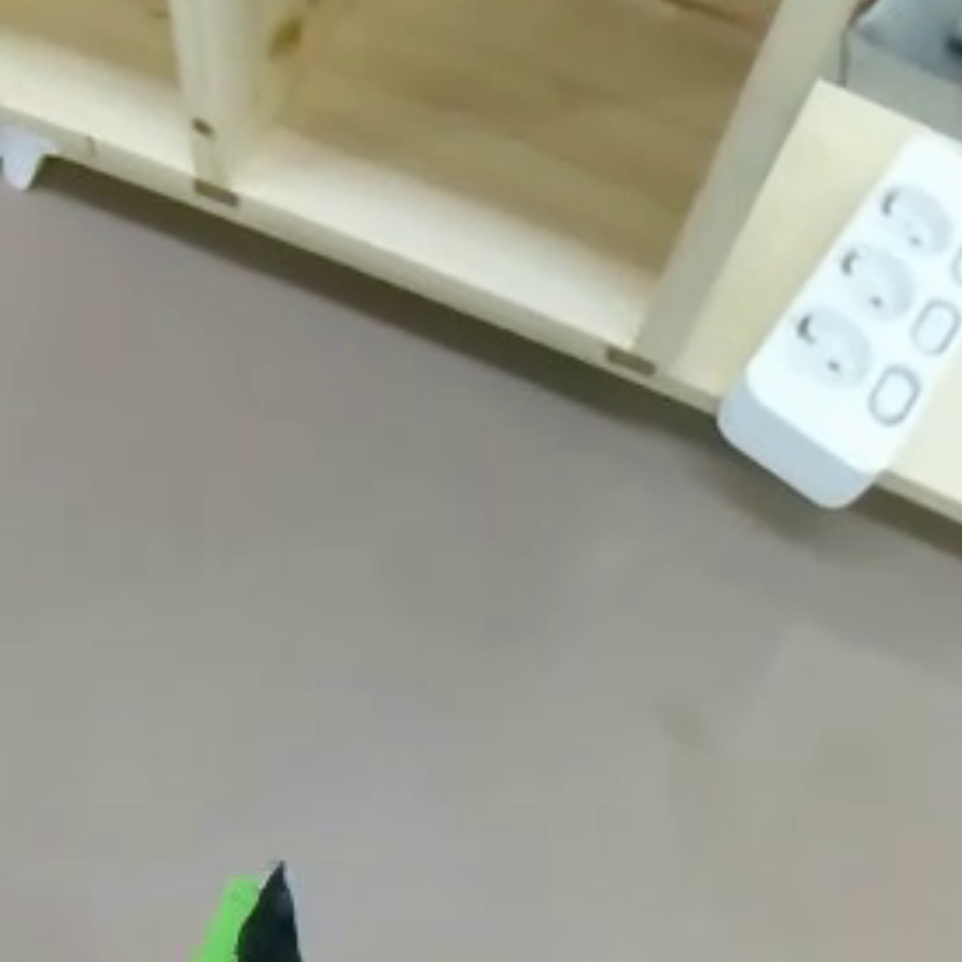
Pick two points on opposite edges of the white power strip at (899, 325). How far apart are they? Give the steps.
Physical size ≈ 7.0 cm
Opposite edges: (814, 269), (954, 362)
Size in the image = sqrt((954 - 814)^2 + (362 - 269)^2) = 168 px
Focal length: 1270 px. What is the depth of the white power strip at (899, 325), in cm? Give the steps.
Depth = focal length * physical size / size in the image = 1270 * 7.0 / 168 = 52.9 cm
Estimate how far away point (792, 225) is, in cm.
56.6
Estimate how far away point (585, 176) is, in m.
0.533
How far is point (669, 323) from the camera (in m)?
0.484
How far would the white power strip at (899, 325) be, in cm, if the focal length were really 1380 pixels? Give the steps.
Depth = focal length * physical size / size in the image = 1380 * 7.0 / 168 = 57.5 cm
